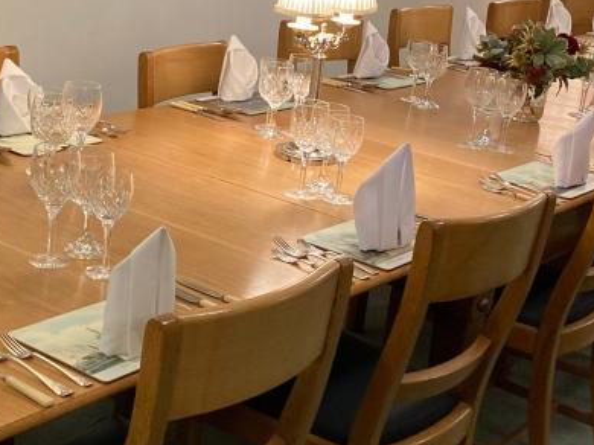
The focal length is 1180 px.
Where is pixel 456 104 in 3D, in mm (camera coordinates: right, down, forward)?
(492, -367, 3719)

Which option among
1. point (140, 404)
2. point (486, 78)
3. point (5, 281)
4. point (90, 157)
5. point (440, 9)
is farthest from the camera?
point (440, 9)

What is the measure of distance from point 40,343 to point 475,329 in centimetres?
124

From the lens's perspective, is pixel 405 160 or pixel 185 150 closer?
pixel 405 160

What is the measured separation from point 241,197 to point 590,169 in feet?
3.26

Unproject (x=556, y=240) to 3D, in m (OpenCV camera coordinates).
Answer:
(0.62, 0.04, 2.89)

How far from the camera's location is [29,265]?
80.2 inches

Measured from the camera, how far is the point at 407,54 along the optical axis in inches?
149

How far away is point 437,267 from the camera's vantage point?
6.50ft

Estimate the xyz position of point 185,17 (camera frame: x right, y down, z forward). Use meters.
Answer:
(-0.53, -0.96, 5.50)

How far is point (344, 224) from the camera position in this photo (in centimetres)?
243

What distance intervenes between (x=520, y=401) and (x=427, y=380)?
4.88 ft

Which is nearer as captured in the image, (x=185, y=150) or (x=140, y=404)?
(x=140, y=404)

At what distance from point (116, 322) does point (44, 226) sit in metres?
0.58

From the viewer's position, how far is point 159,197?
2491mm

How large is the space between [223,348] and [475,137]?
1.93 meters

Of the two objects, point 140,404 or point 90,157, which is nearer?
point 140,404

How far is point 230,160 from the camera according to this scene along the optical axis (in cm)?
282

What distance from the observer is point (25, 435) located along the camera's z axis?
2.92 metres

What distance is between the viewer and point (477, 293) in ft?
6.89

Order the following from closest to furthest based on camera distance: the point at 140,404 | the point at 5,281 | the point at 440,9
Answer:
the point at 140,404 → the point at 5,281 → the point at 440,9

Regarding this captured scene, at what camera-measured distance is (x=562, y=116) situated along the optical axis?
145 inches

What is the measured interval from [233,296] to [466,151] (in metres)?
1.32
